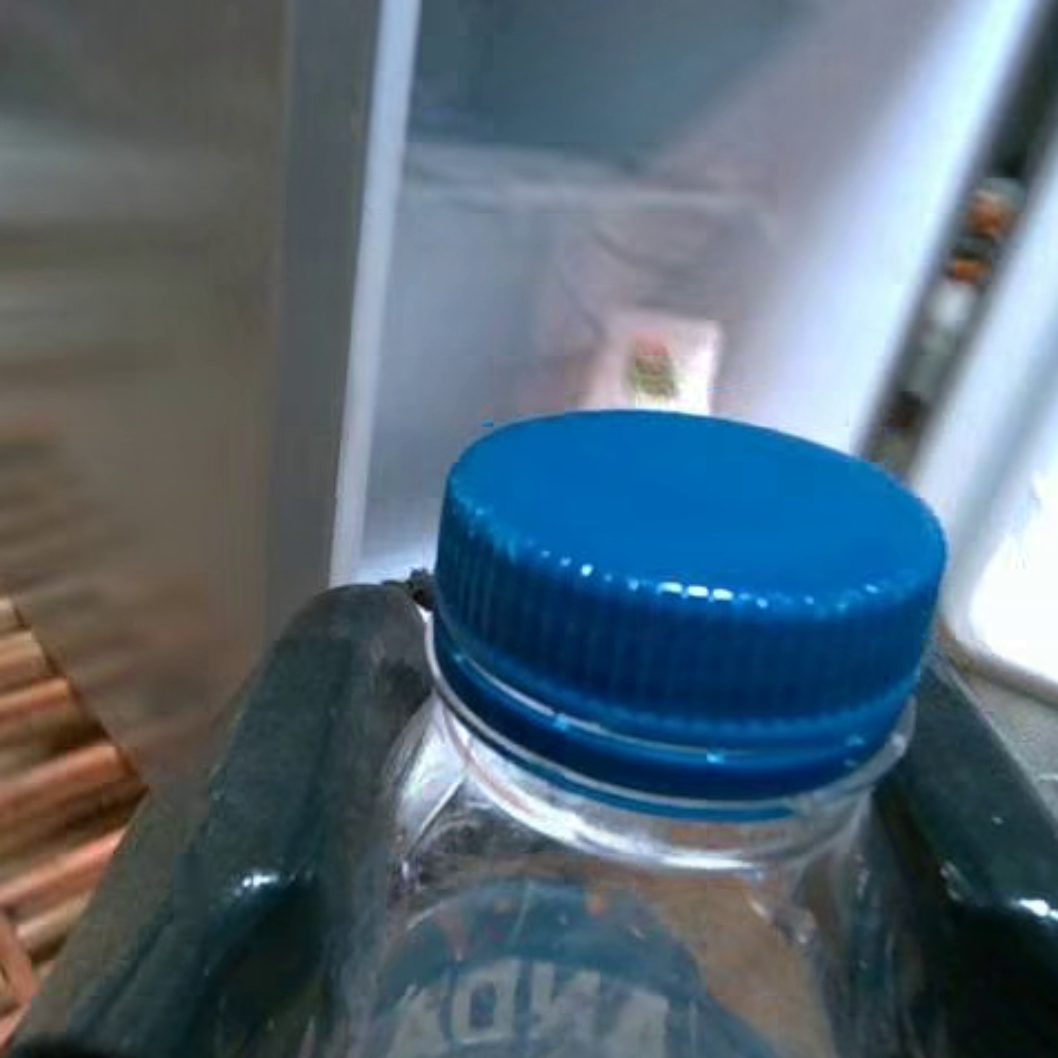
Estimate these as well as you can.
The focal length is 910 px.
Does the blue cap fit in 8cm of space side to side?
yes
